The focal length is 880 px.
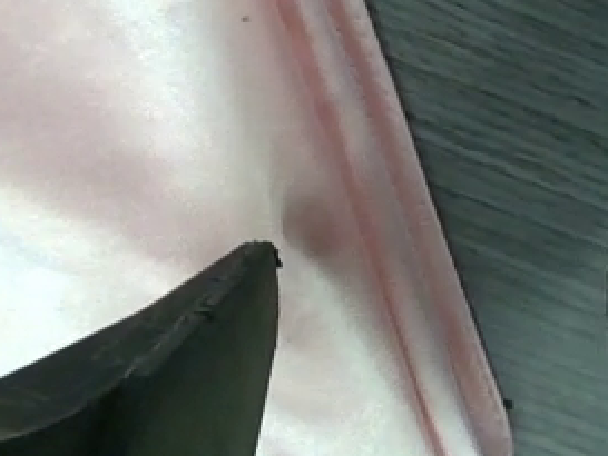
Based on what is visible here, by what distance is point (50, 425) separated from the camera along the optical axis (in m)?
0.08

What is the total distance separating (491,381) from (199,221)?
6.5 centimetres

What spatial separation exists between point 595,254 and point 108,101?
94 millimetres

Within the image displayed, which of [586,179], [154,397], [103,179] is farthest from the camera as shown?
[103,179]

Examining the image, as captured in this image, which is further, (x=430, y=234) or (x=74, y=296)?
(x=74, y=296)

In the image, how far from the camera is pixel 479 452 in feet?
0.59

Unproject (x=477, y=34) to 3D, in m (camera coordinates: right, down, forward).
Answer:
(0.030, -0.033, 0.147)

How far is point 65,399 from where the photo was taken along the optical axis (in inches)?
3.44

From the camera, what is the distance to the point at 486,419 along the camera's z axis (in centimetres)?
17.6

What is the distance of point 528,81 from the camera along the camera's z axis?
148 millimetres

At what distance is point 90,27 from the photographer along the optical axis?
6.34 inches

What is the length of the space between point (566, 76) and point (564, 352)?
55mm

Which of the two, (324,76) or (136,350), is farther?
(324,76)

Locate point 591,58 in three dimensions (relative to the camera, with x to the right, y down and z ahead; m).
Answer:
(0.049, -0.029, 0.144)

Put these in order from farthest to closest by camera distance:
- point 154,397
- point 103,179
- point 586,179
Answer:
point 103,179 → point 586,179 → point 154,397

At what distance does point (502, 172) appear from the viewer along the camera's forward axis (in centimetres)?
15.5

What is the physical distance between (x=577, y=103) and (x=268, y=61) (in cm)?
5.5

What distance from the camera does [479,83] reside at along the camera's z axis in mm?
150

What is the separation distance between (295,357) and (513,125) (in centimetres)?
6.5

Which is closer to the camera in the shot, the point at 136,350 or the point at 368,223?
the point at 136,350

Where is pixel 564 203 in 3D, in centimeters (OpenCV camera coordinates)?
(4.8, -0.4, 15.5)

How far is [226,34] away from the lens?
0.16 m

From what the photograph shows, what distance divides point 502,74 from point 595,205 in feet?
0.10
